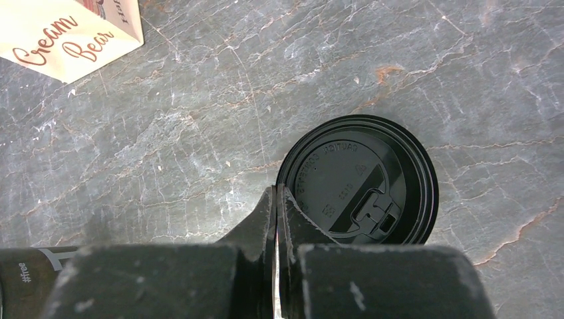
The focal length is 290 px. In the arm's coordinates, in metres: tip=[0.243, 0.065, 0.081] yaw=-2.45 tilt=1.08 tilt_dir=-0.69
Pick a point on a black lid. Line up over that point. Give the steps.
Black lid: pixel (358, 179)
Spot straight below the gripper: (311, 197)
Error right in the image ≈ 0.037 m
Error up in the image ≈ 0.009 m
Image right, in the arm's axes = (cos(yaw), sin(yaw)) = (cos(-2.45), sin(-2.45)) = (-0.770, -0.638)
Image up, in the arm's axes = (-sin(yaw), cos(yaw)) = (0.638, -0.770)
Move = error right × image right + error up × image up = 0.037 × (-0.770, -0.638) + 0.009 × (0.638, -0.770) = (-0.023, -0.031) m
Target = tip + move = (0.243, 0.065) + (-0.023, -0.031) = (0.220, 0.034) m
Distance to move = √((-0.023)² + (-0.031)²) = 0.039 m
Lined up to begin with (within 0.02 m)? 0.039 ≥ 0.02, so no
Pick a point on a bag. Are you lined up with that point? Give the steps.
Bag: pixel (66, 32)
Spot straight below the gripper: (311, 197)
Error right in the image ≈ -0.214 m
Error up in the image ≈ 0.151 m
Image right, in the arm's axes = (cos(yaw), sin(yaw)) = (cos(-2.45), sin(-2.45)) = (-0.770, -0.638)
Image up, in the arm's axes = (-sin(yaw), cos(yaw)) = (0.638, -0.770)
Move = error right × image right + error up × image up = -0.214 × (-0.770, -0.638) + 0.151 × (0.638, -0.770) = (0.261, 0.020) m
Target = tip + move = (0.243, 0.065) + (0.261, 0.020) = (0.504, 0.085) m
Distance to move = √(0.261² + 0.020²) = 0.262 m
Lined up (within 0.02 m)? 0.262 ≥ 0.02, so no
